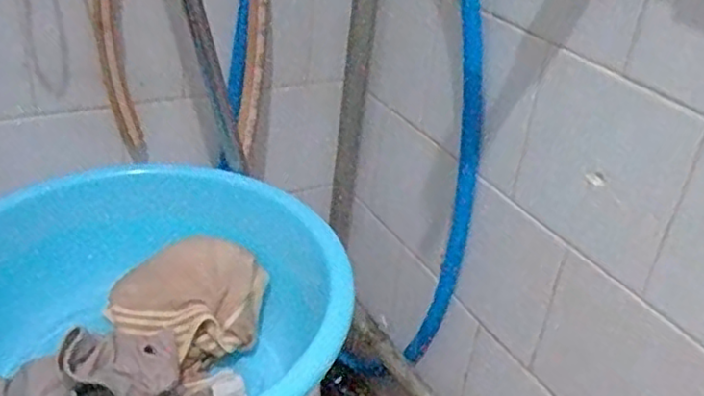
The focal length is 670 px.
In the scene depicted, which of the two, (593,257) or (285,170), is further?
(285,170)

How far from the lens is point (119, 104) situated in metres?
0.711

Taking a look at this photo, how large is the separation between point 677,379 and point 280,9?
0.521 meters

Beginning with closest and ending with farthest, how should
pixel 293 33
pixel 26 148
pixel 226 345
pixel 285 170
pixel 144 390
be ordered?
1. pixel 144 390
2. pixel 226 345
3. pixel 26 148
4. pixel 293 33
5. pixel 285 170

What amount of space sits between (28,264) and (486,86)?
43.8 cm

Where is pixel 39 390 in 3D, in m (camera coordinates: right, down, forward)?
(-0.239, 0.148, 0.515)

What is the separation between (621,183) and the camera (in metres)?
0.513

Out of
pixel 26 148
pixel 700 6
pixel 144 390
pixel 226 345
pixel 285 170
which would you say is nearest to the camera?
pixel 700 6

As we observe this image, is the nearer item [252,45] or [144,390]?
[144,390]

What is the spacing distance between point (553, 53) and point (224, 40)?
15.34 inches

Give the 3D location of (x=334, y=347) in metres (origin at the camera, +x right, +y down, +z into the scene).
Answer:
(-0.013, 0.110, 0.493)

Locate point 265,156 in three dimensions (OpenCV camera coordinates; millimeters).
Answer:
(-107, -52, 834)

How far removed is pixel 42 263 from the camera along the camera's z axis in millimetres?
601

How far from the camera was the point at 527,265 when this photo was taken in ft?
2.056

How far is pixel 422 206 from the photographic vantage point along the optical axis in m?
0.766

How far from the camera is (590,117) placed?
52.5 cm

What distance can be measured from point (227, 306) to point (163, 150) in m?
0.252

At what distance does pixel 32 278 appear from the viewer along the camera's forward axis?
0.594 m

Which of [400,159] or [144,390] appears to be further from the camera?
[400,159]

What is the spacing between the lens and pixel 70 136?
27.95 inches

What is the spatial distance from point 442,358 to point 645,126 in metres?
0.384

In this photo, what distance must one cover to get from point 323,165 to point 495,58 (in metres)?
0.361

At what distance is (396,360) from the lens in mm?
781
